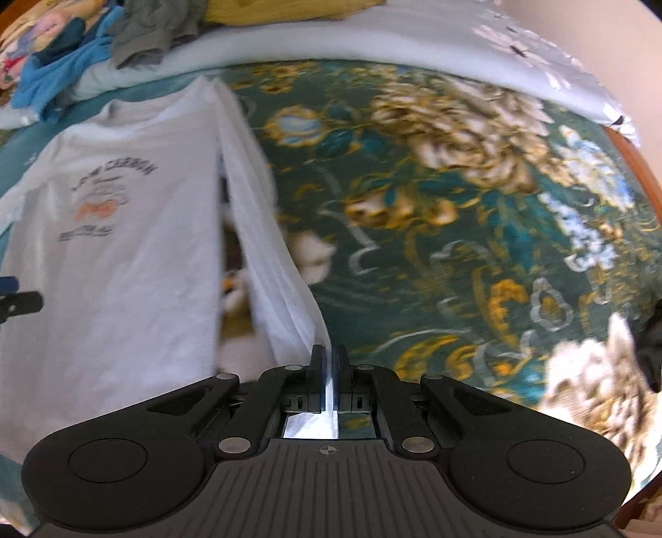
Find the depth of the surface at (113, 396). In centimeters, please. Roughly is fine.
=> 19
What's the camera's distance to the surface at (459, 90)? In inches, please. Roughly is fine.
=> 15
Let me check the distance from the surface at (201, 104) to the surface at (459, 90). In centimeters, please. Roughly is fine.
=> 38
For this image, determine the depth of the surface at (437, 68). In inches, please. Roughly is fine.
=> 16
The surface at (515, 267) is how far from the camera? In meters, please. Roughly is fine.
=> 0.25
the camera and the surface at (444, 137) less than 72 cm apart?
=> yes
